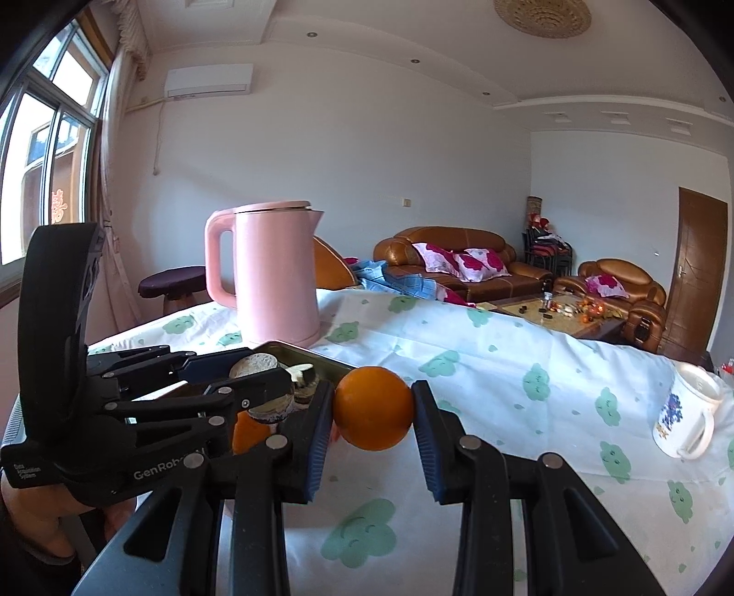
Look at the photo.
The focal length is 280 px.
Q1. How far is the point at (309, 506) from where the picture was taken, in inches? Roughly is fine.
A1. 7 inches.

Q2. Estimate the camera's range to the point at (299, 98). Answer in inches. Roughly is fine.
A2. 79 inches.

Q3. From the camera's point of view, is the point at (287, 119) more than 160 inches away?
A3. No.

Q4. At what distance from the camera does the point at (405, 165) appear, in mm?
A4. 2737 millimetres.

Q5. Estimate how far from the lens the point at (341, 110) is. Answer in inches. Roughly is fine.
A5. 88 inches.

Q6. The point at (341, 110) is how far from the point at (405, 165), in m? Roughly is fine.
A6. 0.92 metres.

